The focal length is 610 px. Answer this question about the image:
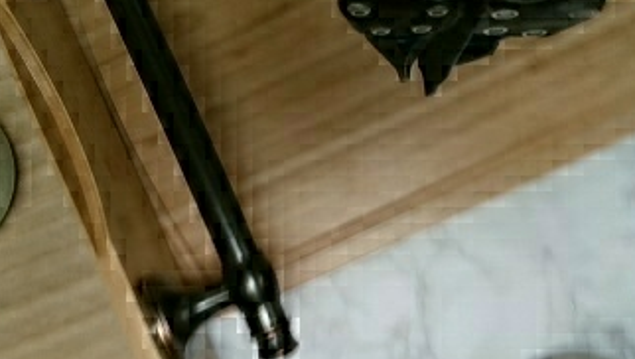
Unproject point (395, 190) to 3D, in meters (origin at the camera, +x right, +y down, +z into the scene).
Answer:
(0.052, 0.007, 0.405)

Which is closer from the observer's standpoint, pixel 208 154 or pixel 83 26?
pixel 208 154

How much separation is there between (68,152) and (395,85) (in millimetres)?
209

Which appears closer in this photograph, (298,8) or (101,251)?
(101,251)

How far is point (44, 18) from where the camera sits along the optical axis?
355 millimetres

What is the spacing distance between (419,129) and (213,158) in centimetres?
14.5

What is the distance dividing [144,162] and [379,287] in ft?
0.59

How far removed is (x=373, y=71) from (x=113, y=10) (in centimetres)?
16.8

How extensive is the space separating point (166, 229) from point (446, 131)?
0.20 meters

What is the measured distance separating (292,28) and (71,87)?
147mm

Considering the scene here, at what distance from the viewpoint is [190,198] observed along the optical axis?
404 millimetres

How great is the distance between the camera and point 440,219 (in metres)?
0.41

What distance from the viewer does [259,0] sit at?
41.0 cm

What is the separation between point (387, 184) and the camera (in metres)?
0.41

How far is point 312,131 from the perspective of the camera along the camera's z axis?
407mm

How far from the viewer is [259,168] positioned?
406 millimetres

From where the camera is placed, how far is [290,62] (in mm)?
409

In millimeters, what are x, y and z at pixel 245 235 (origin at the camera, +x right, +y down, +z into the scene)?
(-39, 31, 332)

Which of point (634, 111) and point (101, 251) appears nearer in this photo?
point (101, 251)

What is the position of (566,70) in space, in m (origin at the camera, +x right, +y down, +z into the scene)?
(0.163, -0.072, 0.405)

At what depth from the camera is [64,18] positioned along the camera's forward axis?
391 millimetres
